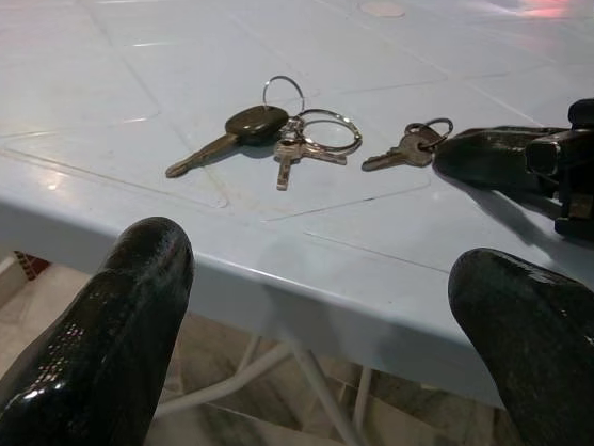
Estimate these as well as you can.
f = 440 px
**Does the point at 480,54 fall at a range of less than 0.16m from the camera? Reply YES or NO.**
NO

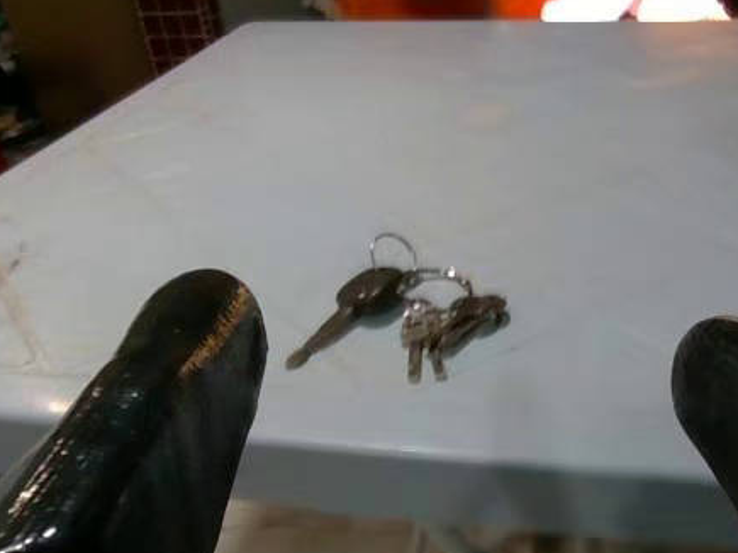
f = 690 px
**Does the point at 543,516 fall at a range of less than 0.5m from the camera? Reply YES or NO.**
YES

